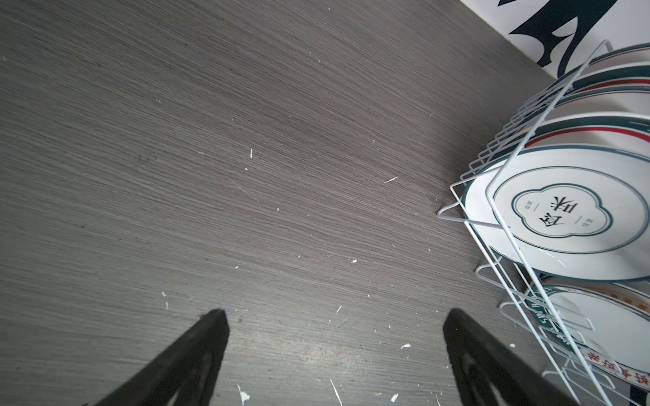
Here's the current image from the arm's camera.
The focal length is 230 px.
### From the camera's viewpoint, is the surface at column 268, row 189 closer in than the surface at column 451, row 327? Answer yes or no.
no

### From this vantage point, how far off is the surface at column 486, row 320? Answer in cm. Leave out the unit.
35.6

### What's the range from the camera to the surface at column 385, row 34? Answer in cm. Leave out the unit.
33.5

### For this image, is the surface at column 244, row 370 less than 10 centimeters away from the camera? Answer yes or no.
no

